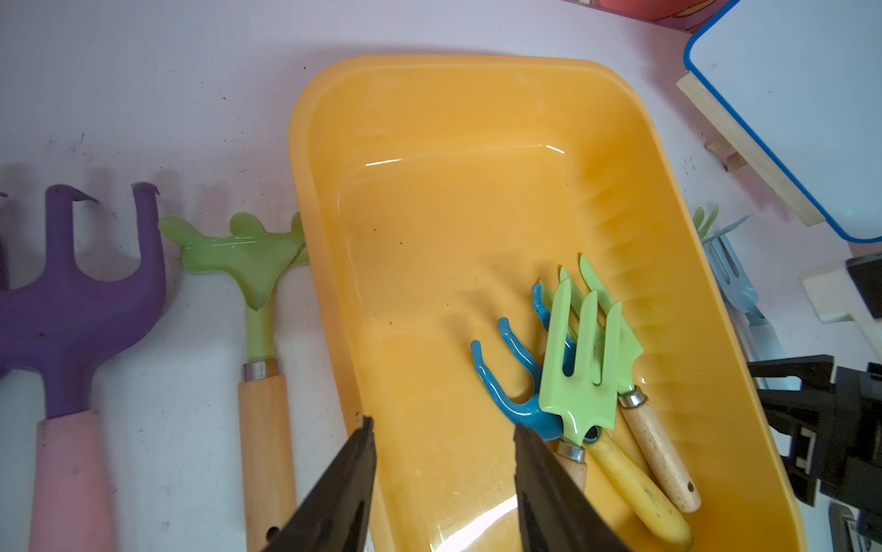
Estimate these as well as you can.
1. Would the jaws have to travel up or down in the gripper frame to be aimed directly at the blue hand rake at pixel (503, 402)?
Shift down.
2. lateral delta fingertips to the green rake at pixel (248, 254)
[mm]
110 mm to the left, approximately.
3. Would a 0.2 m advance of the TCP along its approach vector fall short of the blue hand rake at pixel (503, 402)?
No
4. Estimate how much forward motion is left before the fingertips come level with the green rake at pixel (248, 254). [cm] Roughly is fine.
10 cm ahead.
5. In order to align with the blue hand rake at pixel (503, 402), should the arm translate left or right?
Pretty sure it's right.
